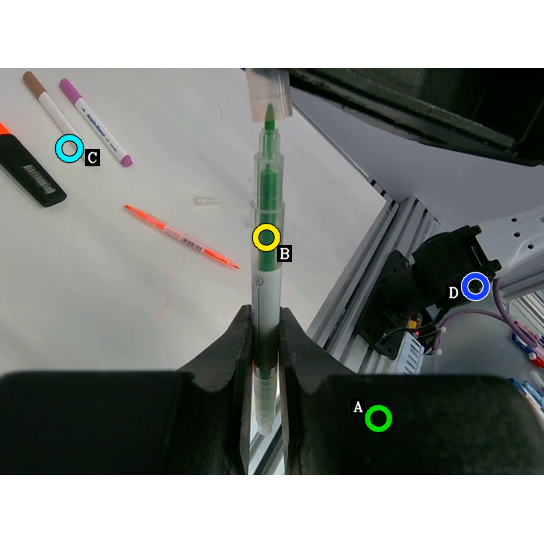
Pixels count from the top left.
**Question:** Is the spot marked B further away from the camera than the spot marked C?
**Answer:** No.

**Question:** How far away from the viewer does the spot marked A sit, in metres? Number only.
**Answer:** 0.031

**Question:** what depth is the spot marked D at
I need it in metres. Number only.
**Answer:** 0.379

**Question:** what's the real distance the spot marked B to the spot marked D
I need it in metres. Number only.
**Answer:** 0.364

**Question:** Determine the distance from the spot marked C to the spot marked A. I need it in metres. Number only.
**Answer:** 0.413

